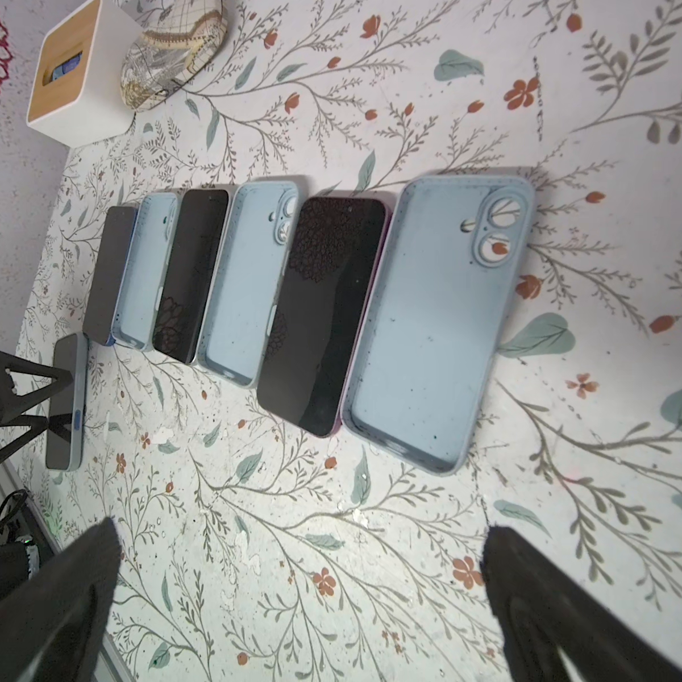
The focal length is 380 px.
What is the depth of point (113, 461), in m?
0.390
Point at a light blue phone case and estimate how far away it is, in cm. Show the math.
Pixel: (153, 233)
Edges: (129, 345), (160, 193)
Size in pixels = √((160 - 129)² + (345 - 193)²) = 155 px
Actual size ≈ 15.3 cm
Depth = focal length × actual size / size in pixels = 380 × 15.3 / 155 = 37.5 cm
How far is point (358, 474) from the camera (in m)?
0.232
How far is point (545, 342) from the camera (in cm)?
18.5
